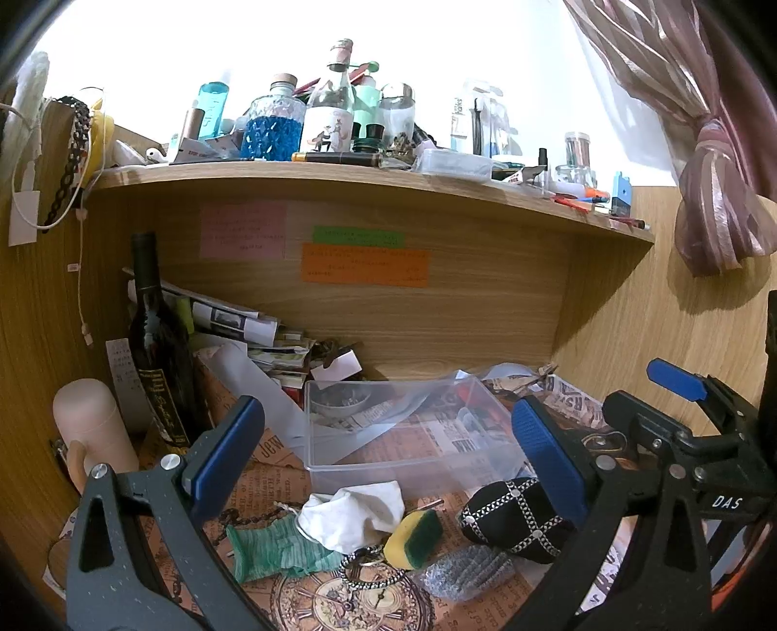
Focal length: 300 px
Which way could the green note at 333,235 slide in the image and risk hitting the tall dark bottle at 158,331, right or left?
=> left
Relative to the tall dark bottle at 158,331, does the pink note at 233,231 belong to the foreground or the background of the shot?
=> the background
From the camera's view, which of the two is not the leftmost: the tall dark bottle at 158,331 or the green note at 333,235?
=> the green note
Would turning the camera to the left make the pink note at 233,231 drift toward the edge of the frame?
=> no
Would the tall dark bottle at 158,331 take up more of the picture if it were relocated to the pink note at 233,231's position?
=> no
